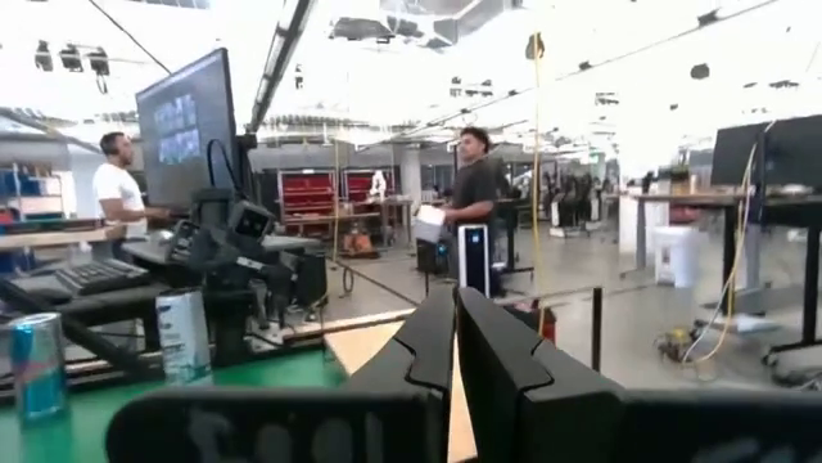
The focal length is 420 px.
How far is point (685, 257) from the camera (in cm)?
475.9
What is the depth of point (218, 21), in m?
3.678
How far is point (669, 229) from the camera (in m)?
5.034
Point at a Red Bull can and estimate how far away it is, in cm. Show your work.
Position in the image: (39, 359)
Edge pixels: (33, 315), (43, 418)
Apparent size = √((43 − 33)² + (418 − 315)²) = 103 px
Actual size ≈ 13.4 cm
Distance from the camera = focal length × actual size / apparent size = 420 × 13.4 / 103 = 54.6 cm
